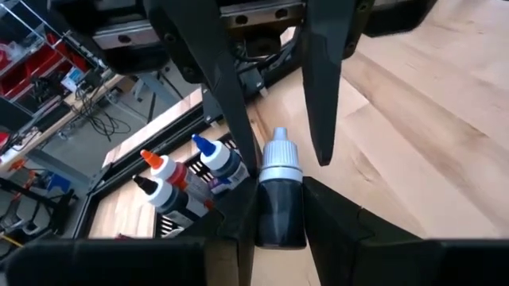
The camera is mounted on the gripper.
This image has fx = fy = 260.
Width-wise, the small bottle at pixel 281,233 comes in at 0.6 in.
